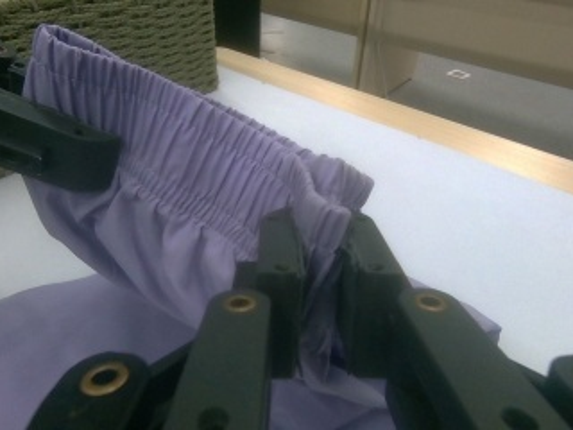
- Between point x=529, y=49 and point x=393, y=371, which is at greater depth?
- point x=529, y=49
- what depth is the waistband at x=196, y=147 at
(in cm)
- 12.1 cm
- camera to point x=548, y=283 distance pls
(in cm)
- 24.4 cm
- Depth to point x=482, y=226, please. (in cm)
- 28.3 cm
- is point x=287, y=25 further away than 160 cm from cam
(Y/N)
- Y
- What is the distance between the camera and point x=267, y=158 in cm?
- 12.1 cm
